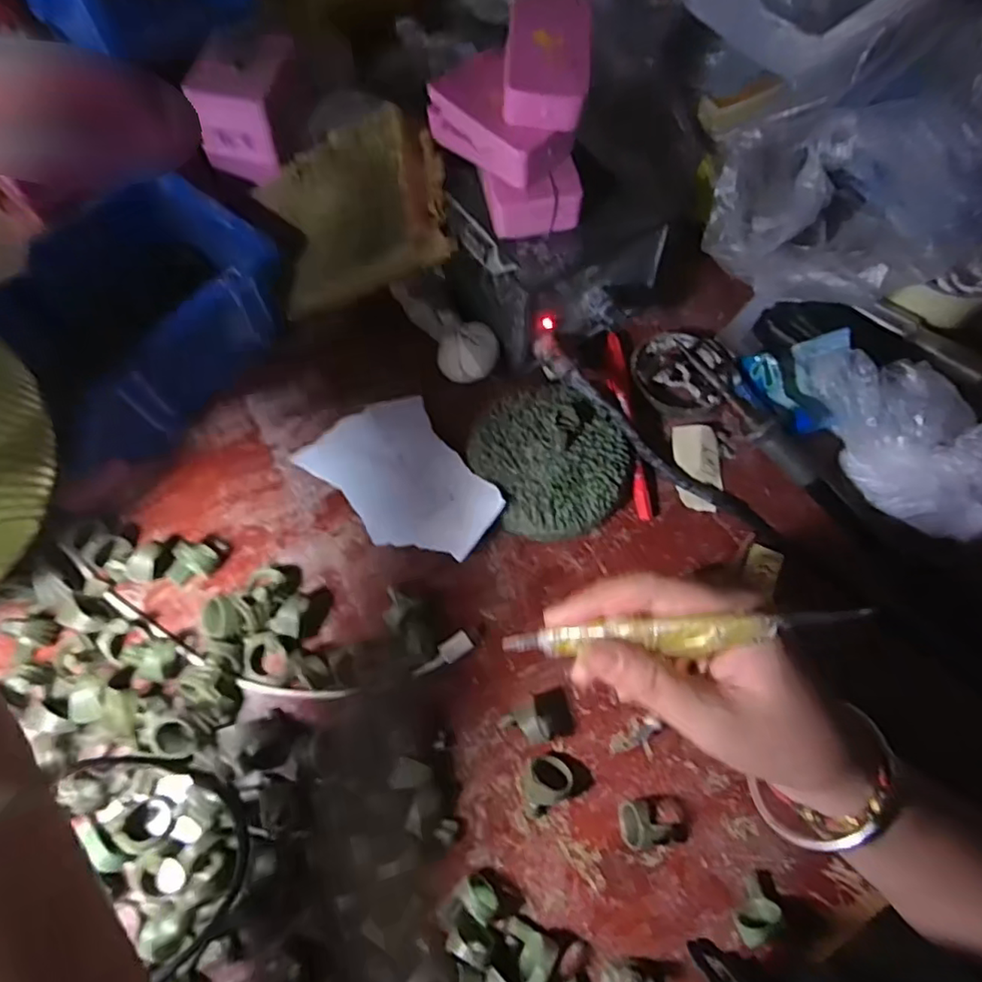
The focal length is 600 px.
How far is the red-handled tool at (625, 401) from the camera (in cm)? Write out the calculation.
Opposite edges: (608, 332), (647, 521)
True span parallel to the image plane ≈ 13.3 cm
Span in the image = √((647 - 608)² + (521 - 332)²) = 193 px
Depth = focal length · true span / span in the image = 600 · 13.3 / 193 = 41.3 cm
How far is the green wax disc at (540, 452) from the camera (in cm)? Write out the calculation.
Opposite edges: (514, 391), (591, 531)
True span parallel to the image plane ≈ 10.5 cm
Span in the image = √((591 - 514)² + (531 - 391)²) = 160 px
Depth = focal length · true span / span in the image = 600 · 10.5 / 160 = 39.4 cm
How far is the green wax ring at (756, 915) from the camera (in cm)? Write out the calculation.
Opposite edges: (757, 871), (757, 949)
True span parallel to the image plane ≈ 4.1 cm
Span in the image = 949 - 871 = 78 px
Depth = focal length · true span / span in the image = 600 · 4.1 / 78 = 31.5 cm
